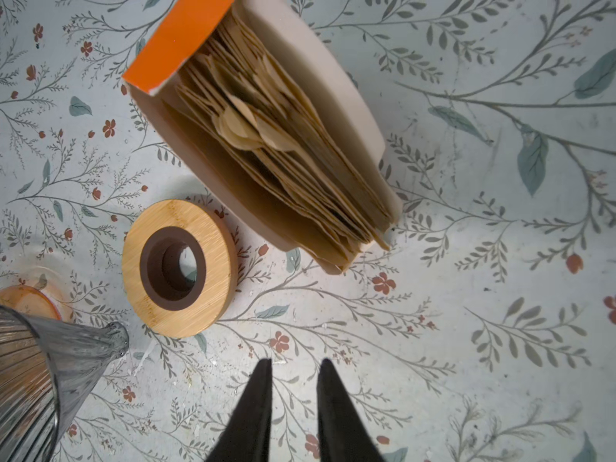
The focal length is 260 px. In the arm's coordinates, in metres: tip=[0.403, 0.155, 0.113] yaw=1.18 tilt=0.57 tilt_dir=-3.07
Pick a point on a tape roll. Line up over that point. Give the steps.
Tape roll: pixel (178, 307)
Going straight down, the gripper lands at: (330, 303)
Error right in the picture ≈ -0.111 m
Error up in the picture ≈ -0.004 m
Picture right, in the arm's axes = (cos(yaw), sin(yaw)) = (cos(1.18), sin(1.18)) = (0.381, 0.925)
Picture up, in the arm's axes = (-sin(yaw), cos(yaw)) = (-0.925, 0.381)
Move = error right × picture right + error up × picture up = -0.111 × (0.381, 0.925) + (-0.004) × (-0.925, 0.381) = (-0.039, -0.104) m
Target = tip + move = (0.403, 0.155) + (-0.039, -0.104) = (0.364, 0.051) m
Length of the move = √((-0.039)² + (-0.104)²) = 0.111 m
Lined up already (within 0.02 m)? 0.111 ≥ 0.02, so no
